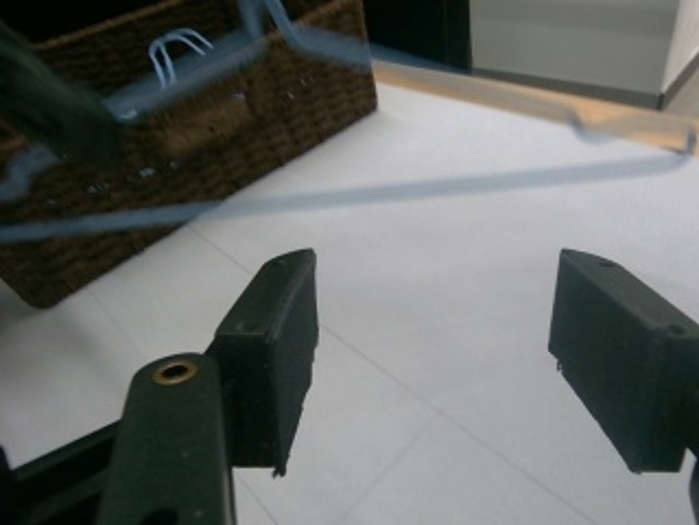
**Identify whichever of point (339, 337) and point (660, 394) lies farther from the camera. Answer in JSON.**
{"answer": "point (339, 337)"}

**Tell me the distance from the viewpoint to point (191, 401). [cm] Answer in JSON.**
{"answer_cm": 6.1}

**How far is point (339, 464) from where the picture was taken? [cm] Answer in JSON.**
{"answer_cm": 23.6}

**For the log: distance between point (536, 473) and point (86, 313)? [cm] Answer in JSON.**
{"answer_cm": 32.6}

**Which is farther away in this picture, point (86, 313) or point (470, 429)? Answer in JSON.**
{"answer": "point (86, 313)"}

